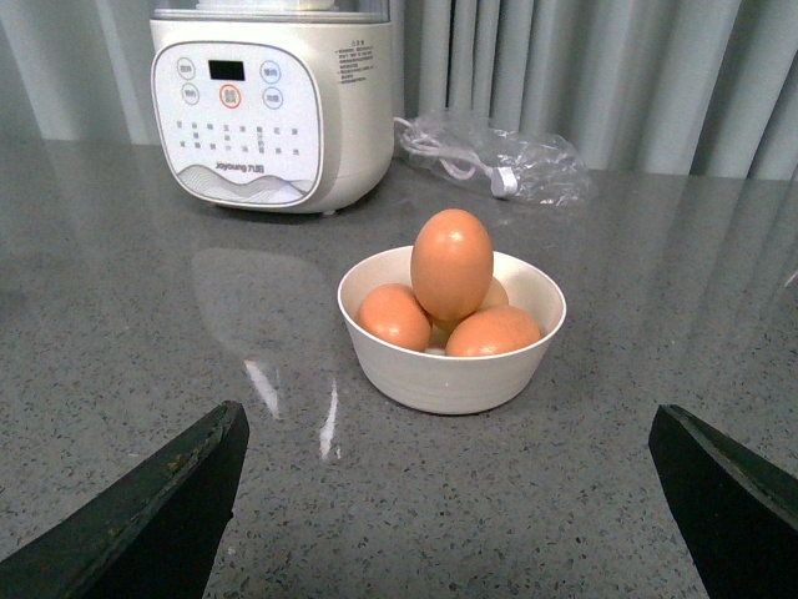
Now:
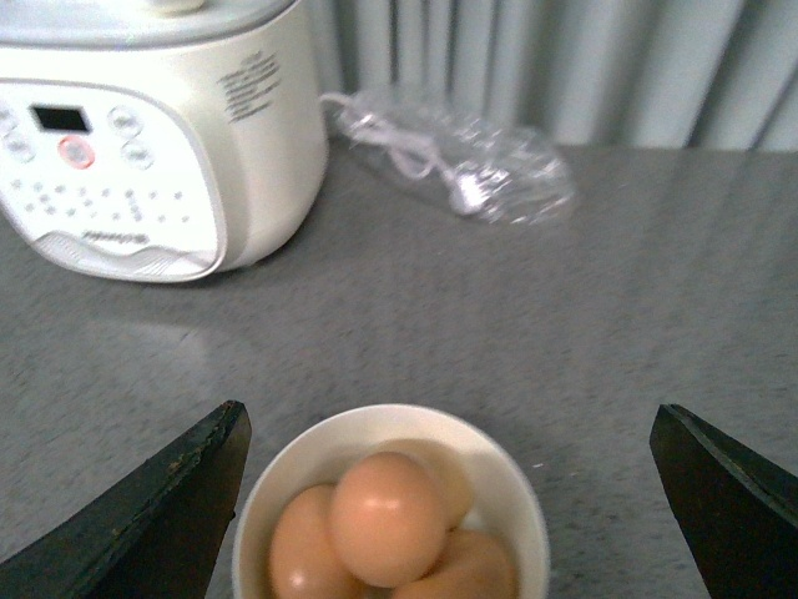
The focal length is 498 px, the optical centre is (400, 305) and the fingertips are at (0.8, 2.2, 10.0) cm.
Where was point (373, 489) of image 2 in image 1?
[442, 230]
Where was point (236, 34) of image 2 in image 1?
[350, 23]
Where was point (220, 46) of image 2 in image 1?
[339, 28]
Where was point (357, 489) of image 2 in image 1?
[429, 235]
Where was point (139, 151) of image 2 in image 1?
[274, 94]
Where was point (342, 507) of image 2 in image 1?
[417, 252]
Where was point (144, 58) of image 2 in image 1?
[291, 28]
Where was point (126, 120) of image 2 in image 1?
[272, 70]
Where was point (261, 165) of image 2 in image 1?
[352, 124]
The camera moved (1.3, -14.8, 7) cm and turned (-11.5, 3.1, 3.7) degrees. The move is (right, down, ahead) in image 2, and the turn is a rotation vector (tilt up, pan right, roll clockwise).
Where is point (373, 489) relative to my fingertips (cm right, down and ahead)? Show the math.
Same point in image 1: (442, 230)
Lens distortion: small
Without the rotation = (442, 230) rotated by (11.5, -3.1, -3.7) degrees = (408, 122)
Parallax in y = 122 - 489 = -367 px
Pixels from centre = 122 - 305 = -183 px
Depth = (focal length * move down - pixels from centre * move ahead) / parallax = (498 * (-14.8) - (-183) * 7) / (-367) = (-7370.4 - (-1281)) / (-367) = -6089.4 / (-367) = 16.6 cm
Right of the camera = (x - centre x) * depth / focal length = (373 - 400) * 16.6 / 498 = -0.9 cm
Down from the camera = (y - centre y) * depth / focal length = (489 - 305) * 16.6 / 498 = 6.1 cm
Offset = (right, down, depth) - fingertips = (-0.9, 6.1, 16.6) - (0.8, 2.2, 10.0) = (-1.7, 3.9, 6.6) cm
Between the fingers? no
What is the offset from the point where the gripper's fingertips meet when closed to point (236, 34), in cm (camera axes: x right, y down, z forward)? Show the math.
Same point in image 1: (350, 23)
Lens distortion: small
Without the rotation = (350, 23) rotated by (11.5, -3.1, -3.7) degrees = (288, -126)
Parallax in y = -126 - 34 = -160 px
Pixels from centre = -126 - 305 = -431 px
Depth = (focal length * move down - pixels from centre * move ahead) / parallax = (498 * (-14.8) - (-431) * 7) / (-160) = (-7370.4 - (-3017)) / (-160) = -4353.4 / (-160) = 27.2 cm
Right of the camera: about -9.1 cm
Down from the camera: about -15.0 cm
Offset = (right, down, depth) - fingertips = (-9.1, -15.0, 27.2) - (0.8, 2.2, 10.0) = (-9.9, -17.2, 17.2) cm
Between the fingers? no
